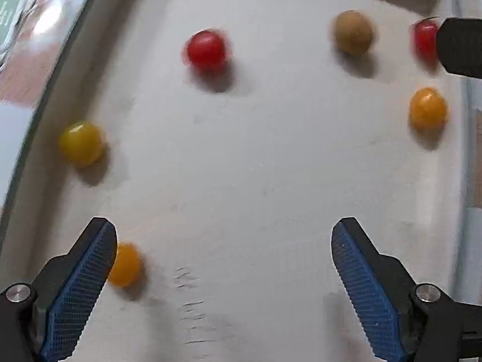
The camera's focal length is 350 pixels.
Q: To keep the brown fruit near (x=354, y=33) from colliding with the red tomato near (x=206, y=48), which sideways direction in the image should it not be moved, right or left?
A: left
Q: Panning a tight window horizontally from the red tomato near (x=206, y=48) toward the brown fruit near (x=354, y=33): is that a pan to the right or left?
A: right
